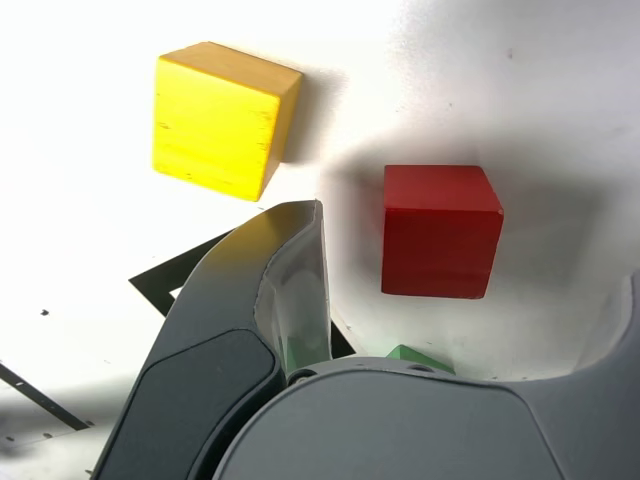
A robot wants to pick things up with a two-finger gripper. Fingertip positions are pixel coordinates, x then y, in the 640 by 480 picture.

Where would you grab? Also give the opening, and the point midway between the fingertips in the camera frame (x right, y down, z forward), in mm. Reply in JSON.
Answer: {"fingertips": [[356, 215], [505, 217]], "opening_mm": 63, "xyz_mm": [48, -10, 169]}

